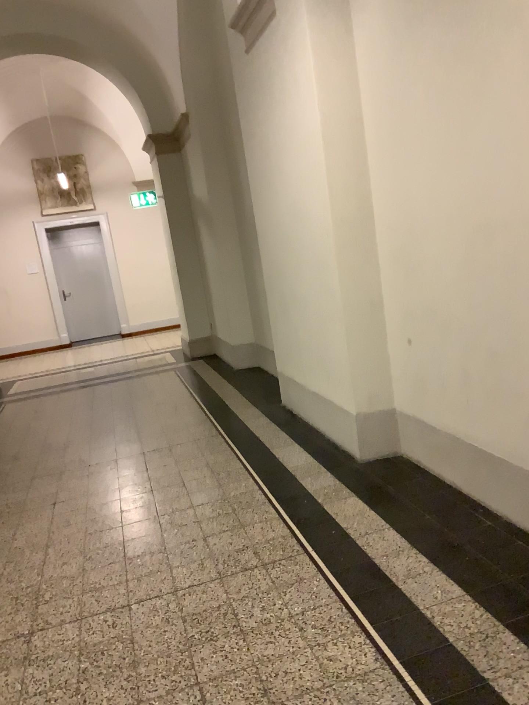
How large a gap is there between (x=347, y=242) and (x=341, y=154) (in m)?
0.50

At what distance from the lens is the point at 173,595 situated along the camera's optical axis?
8.16ft

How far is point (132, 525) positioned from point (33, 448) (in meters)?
2.10

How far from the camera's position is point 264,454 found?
3.97 meters

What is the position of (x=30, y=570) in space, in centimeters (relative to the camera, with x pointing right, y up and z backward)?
(-115, -111, -290)

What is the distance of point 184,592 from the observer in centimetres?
250

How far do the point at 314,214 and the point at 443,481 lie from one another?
5.74ft

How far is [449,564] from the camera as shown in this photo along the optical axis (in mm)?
2391

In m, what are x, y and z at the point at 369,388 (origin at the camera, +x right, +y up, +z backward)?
(0.65, -0.27, -3.60)

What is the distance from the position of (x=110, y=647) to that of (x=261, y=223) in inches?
135

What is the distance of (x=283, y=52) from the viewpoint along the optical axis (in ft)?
11.7

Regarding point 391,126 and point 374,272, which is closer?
point 391,126

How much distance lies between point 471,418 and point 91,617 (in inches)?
76.5

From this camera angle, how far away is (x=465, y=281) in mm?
2695

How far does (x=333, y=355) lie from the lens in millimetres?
3715

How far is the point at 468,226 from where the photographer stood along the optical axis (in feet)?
8.50

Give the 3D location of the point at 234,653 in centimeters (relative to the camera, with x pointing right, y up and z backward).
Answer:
(-10, -109, -208)

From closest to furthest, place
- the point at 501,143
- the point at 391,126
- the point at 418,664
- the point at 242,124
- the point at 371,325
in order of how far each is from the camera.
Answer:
the point at 418,664
the point at 501,143
the point at 391,126
the point at 371,325
the point at 242,124

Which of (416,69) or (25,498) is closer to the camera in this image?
(416,69)

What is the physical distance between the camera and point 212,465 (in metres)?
3.91

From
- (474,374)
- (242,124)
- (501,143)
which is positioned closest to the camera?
(501,143)

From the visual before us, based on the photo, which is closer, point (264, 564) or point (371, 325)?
point (264, 564)

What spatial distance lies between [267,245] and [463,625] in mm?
3348
